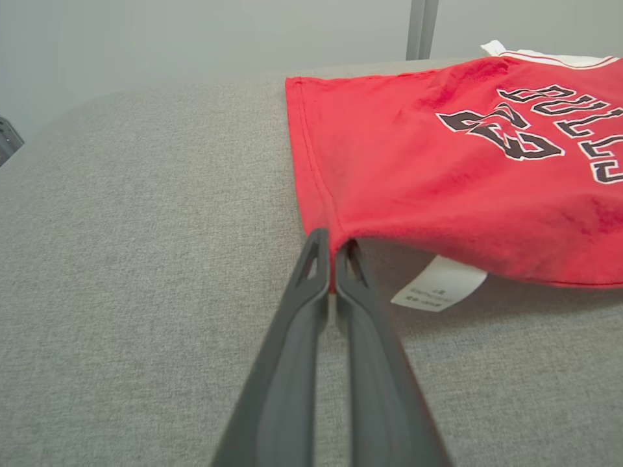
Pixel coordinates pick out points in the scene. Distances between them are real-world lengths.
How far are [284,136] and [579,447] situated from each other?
270 millimetres

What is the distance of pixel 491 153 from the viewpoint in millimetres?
217

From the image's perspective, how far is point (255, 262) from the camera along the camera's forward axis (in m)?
0.192

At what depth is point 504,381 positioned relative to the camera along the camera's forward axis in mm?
147

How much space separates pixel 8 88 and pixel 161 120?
0.621 meters

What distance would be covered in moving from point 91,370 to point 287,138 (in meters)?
0.208

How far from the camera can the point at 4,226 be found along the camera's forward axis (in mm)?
237

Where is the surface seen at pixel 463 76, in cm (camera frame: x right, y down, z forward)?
(15.4, -16.0, 30.8)

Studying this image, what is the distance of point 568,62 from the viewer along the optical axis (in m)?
0.329

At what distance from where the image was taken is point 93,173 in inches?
10.58

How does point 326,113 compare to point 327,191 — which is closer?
point 327,191

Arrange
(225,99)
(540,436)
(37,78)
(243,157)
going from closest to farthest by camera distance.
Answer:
(540,436) → (243,157) → (225,99) → (37,78)

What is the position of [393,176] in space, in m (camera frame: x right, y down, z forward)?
(0.054, -0.038, 0.206)

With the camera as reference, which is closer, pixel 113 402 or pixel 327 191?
pixel 113 402

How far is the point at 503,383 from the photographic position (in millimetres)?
146

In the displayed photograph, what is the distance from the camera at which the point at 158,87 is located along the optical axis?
0.405 m

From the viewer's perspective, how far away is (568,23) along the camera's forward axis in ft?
2.192

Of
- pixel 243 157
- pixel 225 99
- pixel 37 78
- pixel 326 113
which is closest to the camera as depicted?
pixel 243 157

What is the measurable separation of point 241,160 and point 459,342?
0.199 metres

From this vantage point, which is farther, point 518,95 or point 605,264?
point 518,95

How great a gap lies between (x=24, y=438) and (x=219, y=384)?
0.093 m

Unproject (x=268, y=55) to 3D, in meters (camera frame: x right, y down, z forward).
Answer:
(-0.089, -0.379, 0.657)

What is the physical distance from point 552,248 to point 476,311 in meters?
0.049
